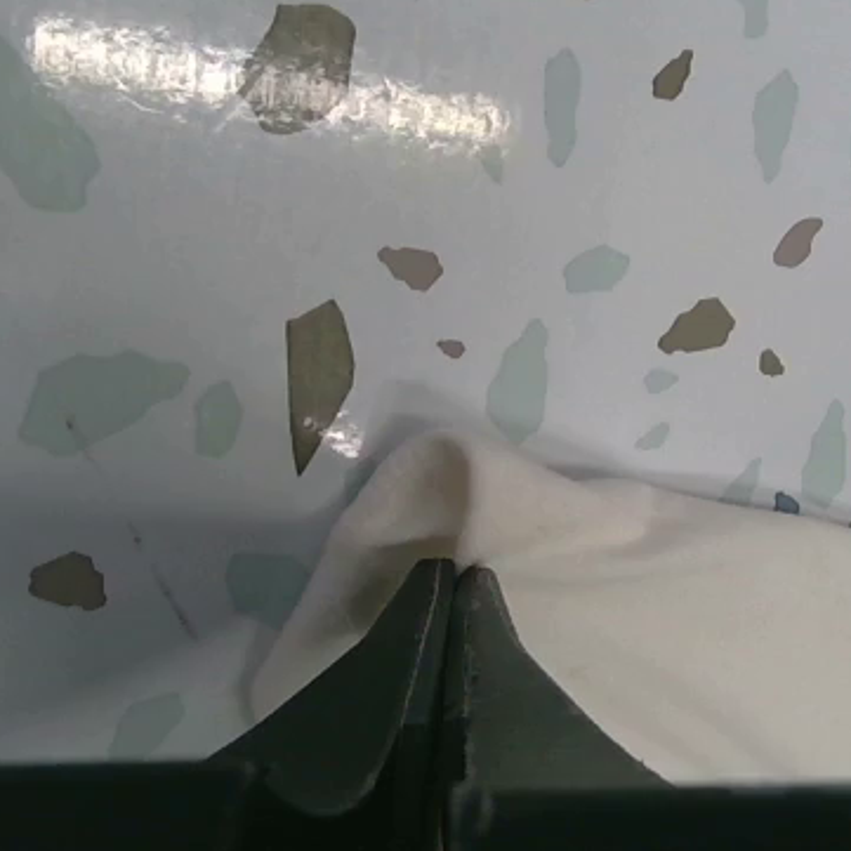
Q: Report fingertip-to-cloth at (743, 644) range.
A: 0.093 m
